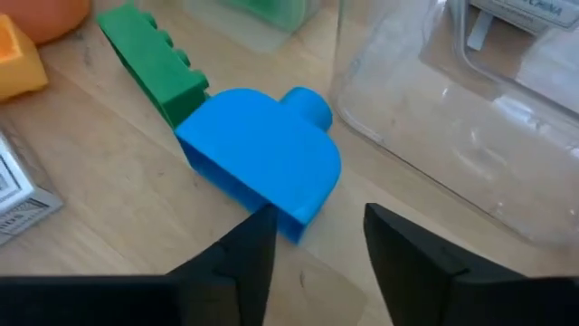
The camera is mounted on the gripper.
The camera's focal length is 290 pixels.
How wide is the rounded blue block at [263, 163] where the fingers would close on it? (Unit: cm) The rounded blue block at [263, 163]: about 6.3 centimeters.
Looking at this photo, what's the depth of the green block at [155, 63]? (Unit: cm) It's roughly 13.0 centimeters from the lens.
